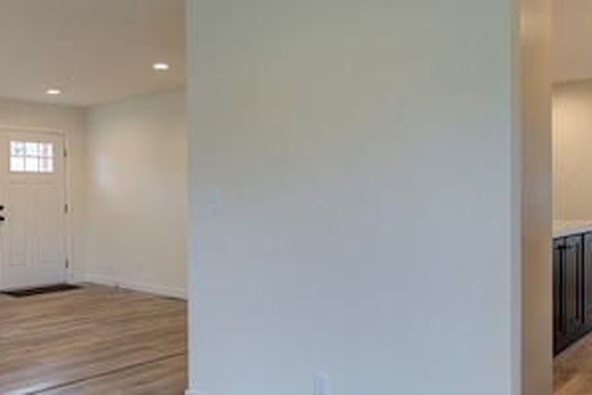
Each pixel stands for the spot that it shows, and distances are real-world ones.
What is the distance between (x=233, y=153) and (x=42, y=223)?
19.1ft

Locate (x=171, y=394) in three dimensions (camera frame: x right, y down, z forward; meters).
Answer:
(-0.78, 1.24, 3.74)

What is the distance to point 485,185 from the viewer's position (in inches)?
91.2

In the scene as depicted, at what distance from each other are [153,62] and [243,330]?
337cm

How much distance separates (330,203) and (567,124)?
5.11 meters

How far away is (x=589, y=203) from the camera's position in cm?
674

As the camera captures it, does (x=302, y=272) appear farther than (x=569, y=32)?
No

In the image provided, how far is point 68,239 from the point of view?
8474 mm

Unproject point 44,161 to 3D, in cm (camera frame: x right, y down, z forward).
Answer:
(-347, -49, 820)

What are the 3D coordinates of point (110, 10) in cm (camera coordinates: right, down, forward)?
(-130, -130, 415)

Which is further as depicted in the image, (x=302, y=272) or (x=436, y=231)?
(x=302, y=272)

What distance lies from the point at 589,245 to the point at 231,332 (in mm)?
3280

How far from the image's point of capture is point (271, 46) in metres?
3.10

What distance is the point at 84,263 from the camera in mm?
8637

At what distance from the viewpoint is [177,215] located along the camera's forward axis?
7.34 meters

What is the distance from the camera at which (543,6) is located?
2.64 m

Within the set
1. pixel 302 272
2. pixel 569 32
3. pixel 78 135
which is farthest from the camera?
pixel 78 135

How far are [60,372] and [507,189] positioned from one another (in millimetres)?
3421

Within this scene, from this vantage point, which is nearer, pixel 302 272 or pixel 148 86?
pixel 302 272

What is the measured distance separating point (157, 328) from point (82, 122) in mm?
4165

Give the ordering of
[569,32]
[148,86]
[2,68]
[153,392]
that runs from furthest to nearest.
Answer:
[148,86] → [2,68] → [569,32] → [153,392]

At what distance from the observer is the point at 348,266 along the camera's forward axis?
2791mm

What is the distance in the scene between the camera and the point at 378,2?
2.64 meters
